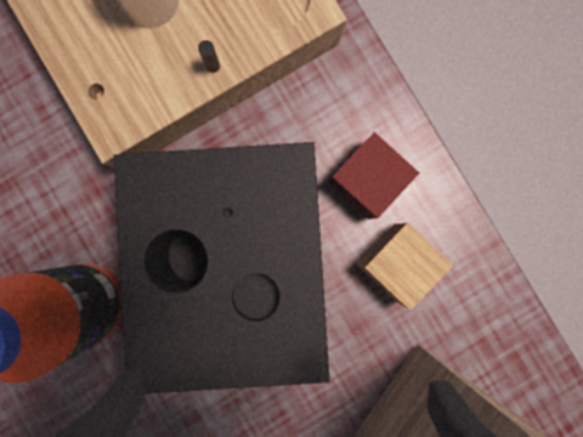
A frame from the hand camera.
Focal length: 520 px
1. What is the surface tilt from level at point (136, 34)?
Approximately 1 deg.
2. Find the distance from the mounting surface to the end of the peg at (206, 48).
Approximately 3 cm.
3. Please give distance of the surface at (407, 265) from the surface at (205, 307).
Approximately 12 cm.
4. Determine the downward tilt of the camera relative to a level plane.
Approximately 88 deg.
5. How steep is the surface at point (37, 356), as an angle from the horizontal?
Approximately 65 deg.
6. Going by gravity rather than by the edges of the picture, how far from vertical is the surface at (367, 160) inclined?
Approximately 90 deg.
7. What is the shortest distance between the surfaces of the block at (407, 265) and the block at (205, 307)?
Approximately 3 cm.
